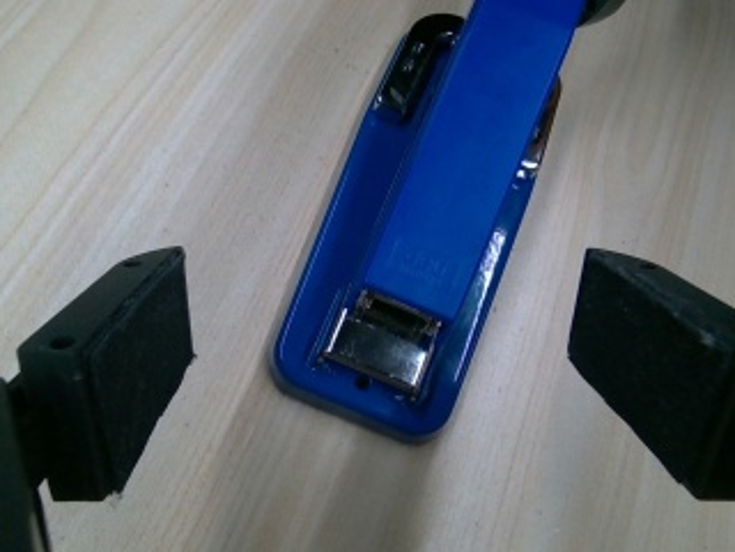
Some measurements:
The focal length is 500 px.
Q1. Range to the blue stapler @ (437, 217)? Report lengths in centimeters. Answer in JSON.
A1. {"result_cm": 11.2}

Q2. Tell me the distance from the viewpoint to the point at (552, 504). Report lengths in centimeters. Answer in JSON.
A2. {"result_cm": 13.3}

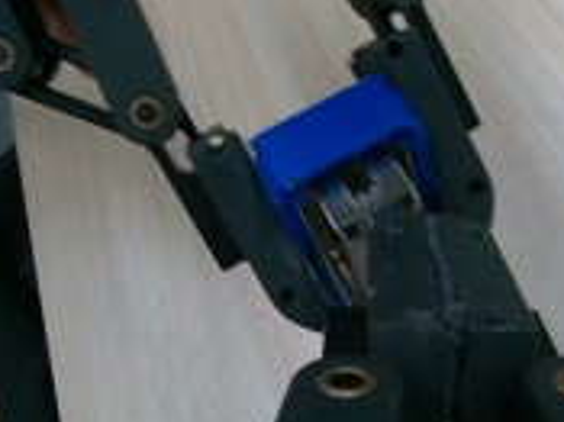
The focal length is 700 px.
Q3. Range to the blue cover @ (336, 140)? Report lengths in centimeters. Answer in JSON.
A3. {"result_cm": 9.3}

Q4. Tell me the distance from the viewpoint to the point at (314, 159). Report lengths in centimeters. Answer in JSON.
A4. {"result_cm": 9.5}

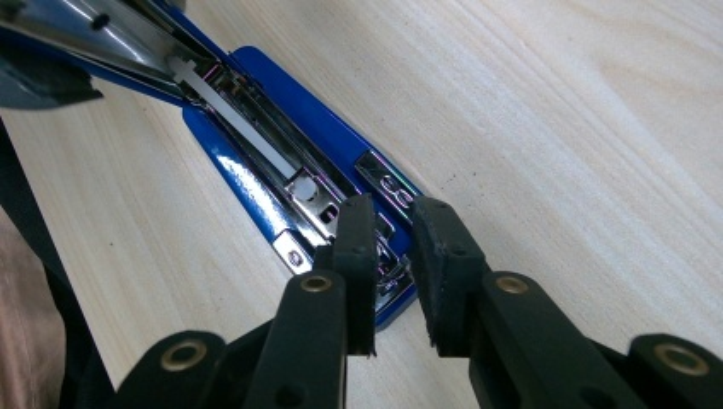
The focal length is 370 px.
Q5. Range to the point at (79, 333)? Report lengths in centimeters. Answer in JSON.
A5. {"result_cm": 21.3}

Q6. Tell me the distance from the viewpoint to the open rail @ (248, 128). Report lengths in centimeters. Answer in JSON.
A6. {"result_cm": 14.3}

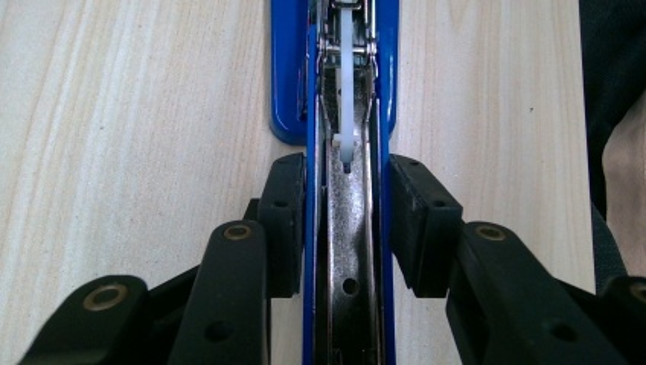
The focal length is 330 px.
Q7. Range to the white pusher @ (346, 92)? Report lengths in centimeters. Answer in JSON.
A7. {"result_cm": 9.2}

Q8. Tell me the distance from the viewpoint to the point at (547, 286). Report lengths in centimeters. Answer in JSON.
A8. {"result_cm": 5.7}

